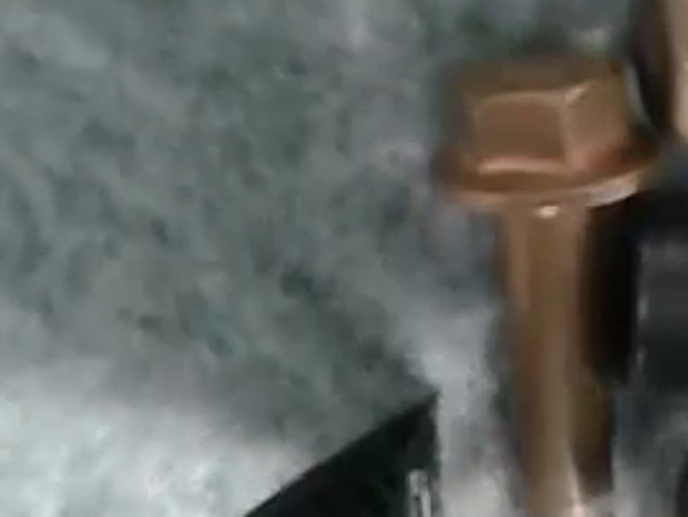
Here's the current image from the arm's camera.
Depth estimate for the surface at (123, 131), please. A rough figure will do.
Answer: Estimated at 112mm.
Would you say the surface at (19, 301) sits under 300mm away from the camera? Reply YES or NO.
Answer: YES.
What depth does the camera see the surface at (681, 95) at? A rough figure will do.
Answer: The camera is 93mm from the surface at (681, 95).
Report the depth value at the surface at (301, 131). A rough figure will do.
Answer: I'd estimate 111mm.
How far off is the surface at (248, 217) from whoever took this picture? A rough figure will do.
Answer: 114mm.
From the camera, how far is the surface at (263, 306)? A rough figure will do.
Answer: 117mm.
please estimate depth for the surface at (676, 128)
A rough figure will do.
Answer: That's 96mm.
